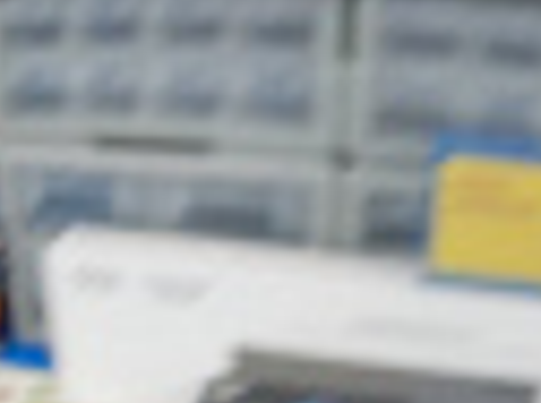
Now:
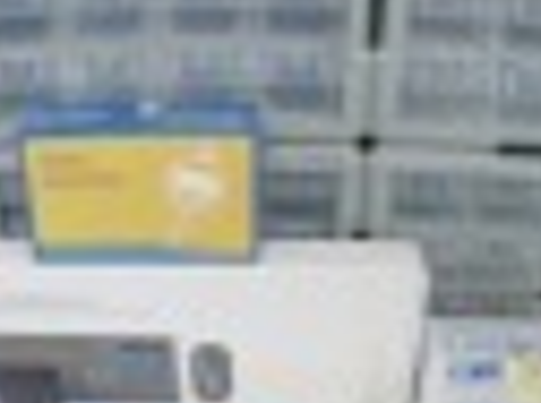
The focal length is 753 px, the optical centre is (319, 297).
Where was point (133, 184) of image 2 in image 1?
out of view
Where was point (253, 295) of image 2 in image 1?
out of view
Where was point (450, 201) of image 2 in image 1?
out of view
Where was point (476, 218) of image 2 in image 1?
out of view
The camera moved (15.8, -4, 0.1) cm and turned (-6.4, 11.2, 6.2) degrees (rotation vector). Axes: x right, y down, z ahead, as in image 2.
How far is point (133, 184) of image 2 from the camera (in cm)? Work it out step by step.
Match in image 1: out of view, so can't triangulate
Depth by eye ≈ 45.7 cm
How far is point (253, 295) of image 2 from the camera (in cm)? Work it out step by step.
Match in image 1: out of view, so can't triangulate
Depth by eye ≈ 50.6 cm
